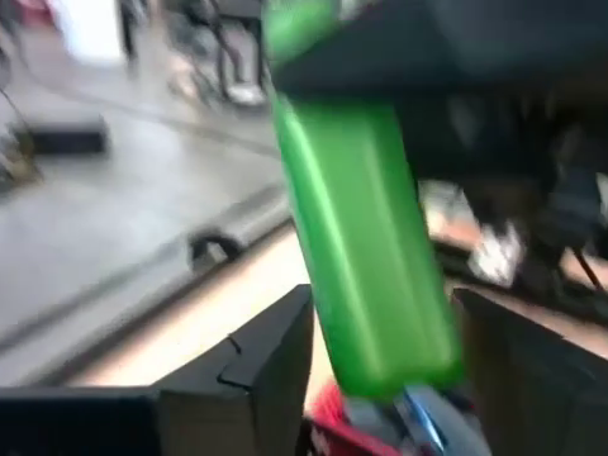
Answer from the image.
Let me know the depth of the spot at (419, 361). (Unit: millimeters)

73 mm

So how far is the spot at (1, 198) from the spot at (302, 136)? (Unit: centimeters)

335.0 cm

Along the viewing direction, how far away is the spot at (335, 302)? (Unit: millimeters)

78 mm

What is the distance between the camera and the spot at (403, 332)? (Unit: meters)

0.073 m

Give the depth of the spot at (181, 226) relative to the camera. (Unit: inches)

102.7 in

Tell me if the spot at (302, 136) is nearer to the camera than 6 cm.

no

